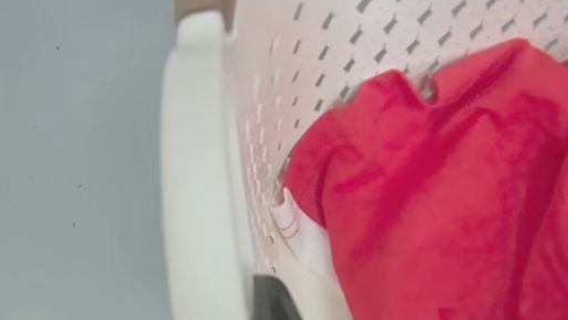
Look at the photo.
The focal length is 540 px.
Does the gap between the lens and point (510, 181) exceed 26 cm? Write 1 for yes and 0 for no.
0
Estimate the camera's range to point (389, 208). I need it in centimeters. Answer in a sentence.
It's about 21.2 cm away.
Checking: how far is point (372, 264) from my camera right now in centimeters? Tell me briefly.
20.6 cm from the camera.
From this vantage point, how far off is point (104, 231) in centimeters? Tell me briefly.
Approximately 21.9 cm.
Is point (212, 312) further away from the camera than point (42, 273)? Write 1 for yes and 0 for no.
0
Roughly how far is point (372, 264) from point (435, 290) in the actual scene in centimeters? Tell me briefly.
2.4 cm
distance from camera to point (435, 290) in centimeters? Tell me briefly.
Somewhere near 20.1 cm.
